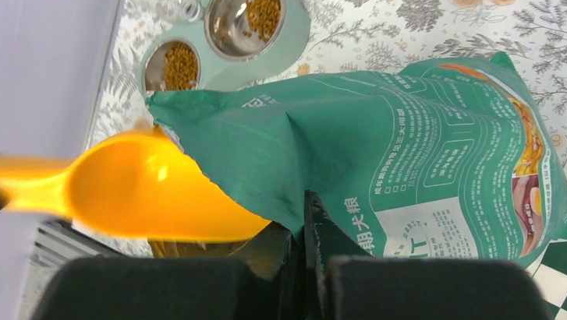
the surface at (312, 66) camera range (meters) = 0.497
the surface at (330, 25) camera range (meters) = 0.489
the surface at (200, 236) camera range (meters) = 0.187
the surface at (510, 129) camera range (meters) = 0.194
